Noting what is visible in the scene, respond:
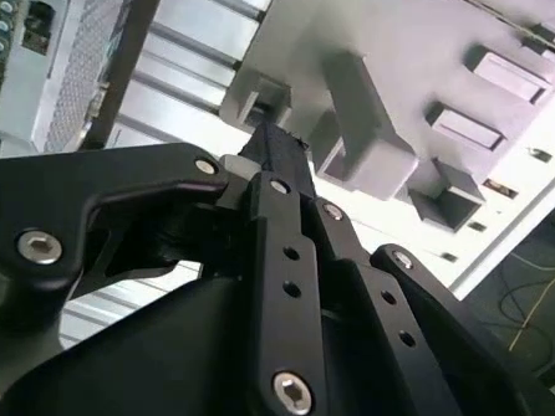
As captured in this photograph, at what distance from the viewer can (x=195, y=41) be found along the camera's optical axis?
1.128ft

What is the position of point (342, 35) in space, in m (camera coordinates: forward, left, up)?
(0.338, -0.045, 0.120)

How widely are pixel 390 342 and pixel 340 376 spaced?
1.0cm

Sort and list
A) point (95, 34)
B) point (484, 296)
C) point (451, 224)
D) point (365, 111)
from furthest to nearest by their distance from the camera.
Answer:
point (484, 296) → point (451, 224) → point (365, 111) → point (95, 34)

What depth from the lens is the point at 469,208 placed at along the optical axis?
0.384 meters

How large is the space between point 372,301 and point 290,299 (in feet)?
0.062

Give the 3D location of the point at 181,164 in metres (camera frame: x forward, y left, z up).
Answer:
(0.107, 0.021, 0.010)

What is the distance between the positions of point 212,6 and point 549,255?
4.920 ft

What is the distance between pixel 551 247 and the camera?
1.514 meters

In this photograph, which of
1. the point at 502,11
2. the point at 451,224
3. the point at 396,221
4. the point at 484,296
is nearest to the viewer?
the point at 502,11

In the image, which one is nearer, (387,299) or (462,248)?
(387,299)

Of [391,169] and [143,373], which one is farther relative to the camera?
[391,169]

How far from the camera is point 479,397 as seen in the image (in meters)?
0.100

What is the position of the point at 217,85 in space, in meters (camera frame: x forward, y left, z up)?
(0.365, 0.046, 0.093)

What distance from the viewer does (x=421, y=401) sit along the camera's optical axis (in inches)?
2.92

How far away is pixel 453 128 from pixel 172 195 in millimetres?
314

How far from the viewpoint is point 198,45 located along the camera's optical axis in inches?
13.61

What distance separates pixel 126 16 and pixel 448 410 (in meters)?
0.308

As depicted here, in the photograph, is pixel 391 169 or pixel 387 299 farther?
pixel 391 169

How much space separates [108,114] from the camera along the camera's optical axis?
35.3 centimetres

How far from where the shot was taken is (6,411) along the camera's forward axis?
0.176ft

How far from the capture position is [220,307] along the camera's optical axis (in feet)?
0.274

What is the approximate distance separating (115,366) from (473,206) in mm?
359
